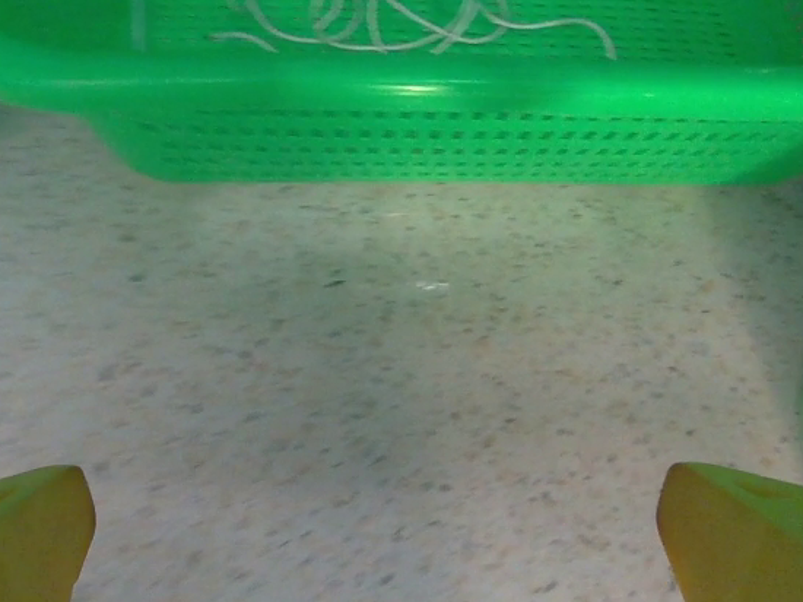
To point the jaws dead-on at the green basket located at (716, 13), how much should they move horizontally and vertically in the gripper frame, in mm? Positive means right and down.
+172, -68

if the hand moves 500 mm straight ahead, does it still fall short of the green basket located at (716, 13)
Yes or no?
No.

